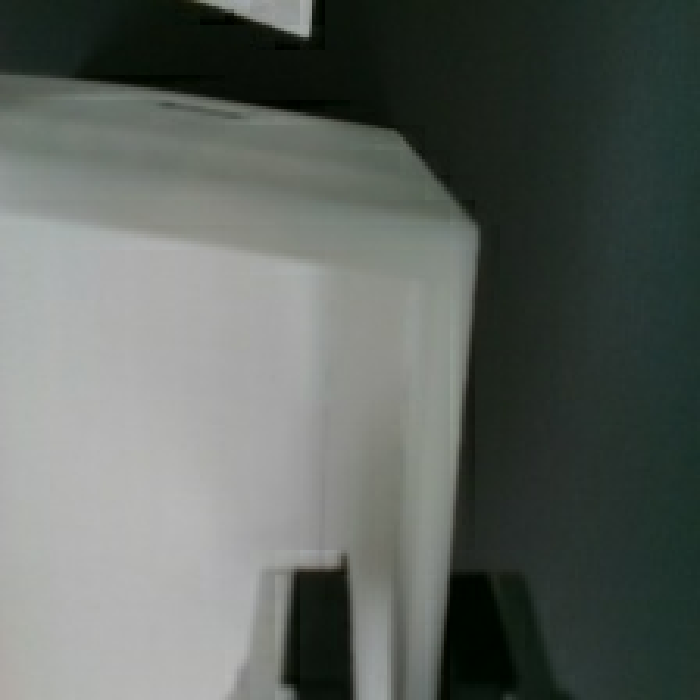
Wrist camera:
Operator: What is the depth value of the spot at 14,39? Tell me briefly.
Robot: The distance between the lens and the spot at 14,39 is 16.7 cm.
Operator: What is the depth value of the spot at 570,351? Tell me briefly.
Robot: The distance between the lens and the spot at 570,351 is 18.8 cm.
Operator: What is the depth value of the spot at 445,57? Tell me briefly.
Robot: The distance between the lens and the spot at 445,57 is 17.0 cm.
Operator: What is the depth value of the spot at 682,532? Tell me briefly.
Robot: The distance between the lens and the spot at 682,532 is 20.0 cm.
Operator: What is the depth value of the spot at 179,79? Tell me briefly.
Robot: The distance between the lens and the spot at 179,79 is 17.0 cm.
Operator: What is the depth value of the spot at 464,342? Tell me briefly.
Robot: The distance between the lens and the spot at 464,342 is 18.6 cm.
